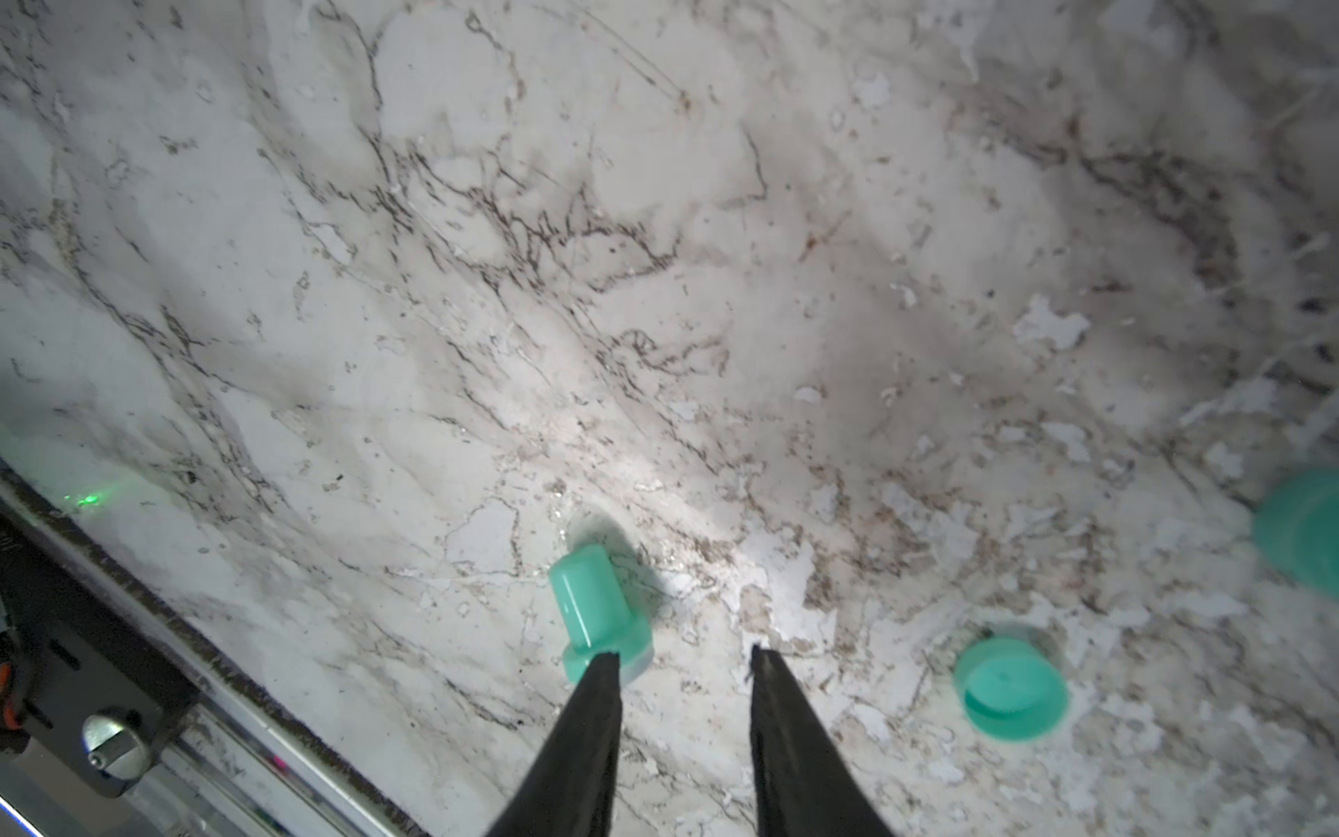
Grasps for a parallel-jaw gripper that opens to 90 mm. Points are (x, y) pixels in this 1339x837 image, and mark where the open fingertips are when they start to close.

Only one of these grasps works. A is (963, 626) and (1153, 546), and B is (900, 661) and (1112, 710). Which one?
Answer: B

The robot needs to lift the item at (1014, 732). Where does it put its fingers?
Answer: [[923, 716], [1092, 641]]

